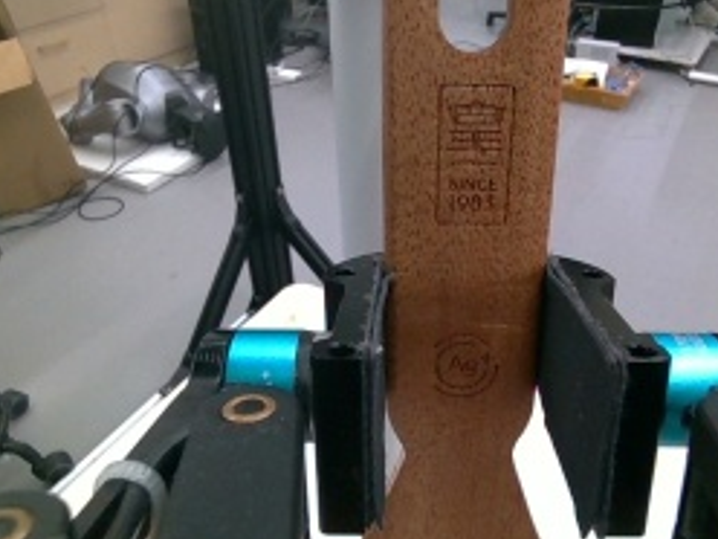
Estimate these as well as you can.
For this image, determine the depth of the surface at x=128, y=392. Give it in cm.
145
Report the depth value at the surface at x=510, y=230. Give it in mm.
95
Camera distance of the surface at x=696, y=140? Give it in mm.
2355
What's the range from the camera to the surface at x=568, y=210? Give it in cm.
197
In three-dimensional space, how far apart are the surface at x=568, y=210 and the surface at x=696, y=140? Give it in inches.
32
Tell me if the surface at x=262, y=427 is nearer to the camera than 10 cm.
yes
